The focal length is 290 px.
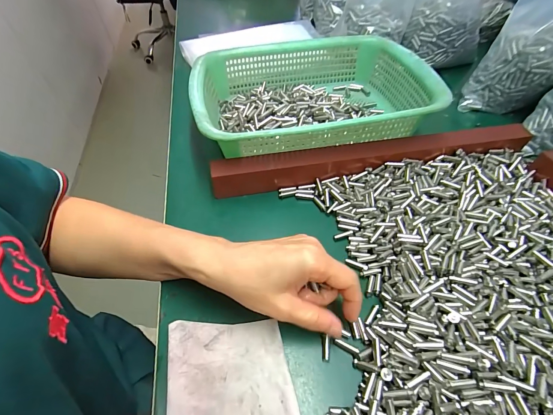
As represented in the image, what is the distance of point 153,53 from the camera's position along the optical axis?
92.60 inches

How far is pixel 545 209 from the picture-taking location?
0.31m

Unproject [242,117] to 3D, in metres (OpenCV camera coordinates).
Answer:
(-0.045, -0.119, 0.392)

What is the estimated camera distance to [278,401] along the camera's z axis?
0.21 m

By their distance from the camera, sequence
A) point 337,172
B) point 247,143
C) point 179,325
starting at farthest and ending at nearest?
point 337,172, point 247,143, point 179,325

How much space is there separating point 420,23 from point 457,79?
16.6 centimetres

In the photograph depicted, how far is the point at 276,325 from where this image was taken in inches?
9.79

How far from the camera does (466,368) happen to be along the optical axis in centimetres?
21.0

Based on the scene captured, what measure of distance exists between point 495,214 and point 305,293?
0.736 ft

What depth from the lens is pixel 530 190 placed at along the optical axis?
0.34m

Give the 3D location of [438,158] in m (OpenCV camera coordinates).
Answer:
(0.199, -0.061, 0.362)

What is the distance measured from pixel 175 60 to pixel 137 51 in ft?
7.48

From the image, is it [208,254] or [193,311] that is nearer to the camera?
[208,254]

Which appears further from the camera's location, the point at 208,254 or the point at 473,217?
the point at 473,217

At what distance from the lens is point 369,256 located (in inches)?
11.43

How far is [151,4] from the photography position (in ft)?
6.59

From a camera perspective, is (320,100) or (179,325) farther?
(320,100)

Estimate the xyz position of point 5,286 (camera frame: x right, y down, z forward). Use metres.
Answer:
(-0.130, 0.038, 0.142)

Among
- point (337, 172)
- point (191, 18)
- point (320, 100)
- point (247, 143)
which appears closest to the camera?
point (247, 143)

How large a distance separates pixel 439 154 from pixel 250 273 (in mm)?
286

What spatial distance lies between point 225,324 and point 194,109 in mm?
229

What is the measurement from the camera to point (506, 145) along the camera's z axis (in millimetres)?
376
